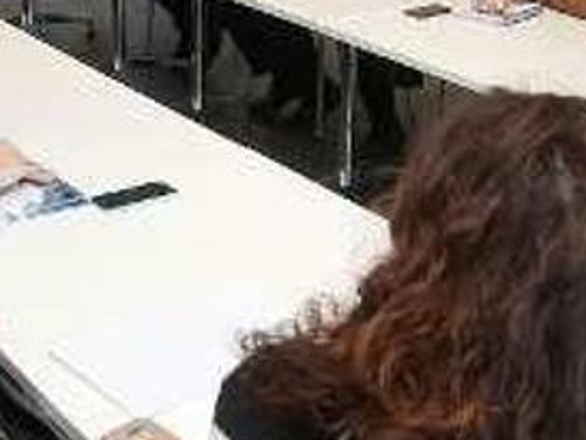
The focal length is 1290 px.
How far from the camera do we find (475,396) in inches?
34.8

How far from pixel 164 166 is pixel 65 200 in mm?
263

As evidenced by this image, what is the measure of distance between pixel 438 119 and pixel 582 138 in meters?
0.11

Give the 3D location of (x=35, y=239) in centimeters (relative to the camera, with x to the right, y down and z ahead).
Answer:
(-41, 3, 206)

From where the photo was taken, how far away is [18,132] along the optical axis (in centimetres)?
259

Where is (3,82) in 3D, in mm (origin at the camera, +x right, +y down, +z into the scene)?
(-666, -315, 2919)

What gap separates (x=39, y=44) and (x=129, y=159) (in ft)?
3.14

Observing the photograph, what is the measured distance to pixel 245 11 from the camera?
15.5ft

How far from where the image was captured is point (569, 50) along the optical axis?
3.13 meters

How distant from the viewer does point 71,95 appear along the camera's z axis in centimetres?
282

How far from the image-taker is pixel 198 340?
1770 millimetres

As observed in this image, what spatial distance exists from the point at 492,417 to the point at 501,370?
3 cm

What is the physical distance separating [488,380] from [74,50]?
4.83 m

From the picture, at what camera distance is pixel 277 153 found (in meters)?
4.31

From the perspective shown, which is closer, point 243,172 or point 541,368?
point 541,368

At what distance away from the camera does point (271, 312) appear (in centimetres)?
185

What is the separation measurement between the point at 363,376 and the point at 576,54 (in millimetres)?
2294

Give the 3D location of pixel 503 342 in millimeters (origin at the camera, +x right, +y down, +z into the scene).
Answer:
(141, 82, 884)

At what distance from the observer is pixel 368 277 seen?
98 cm
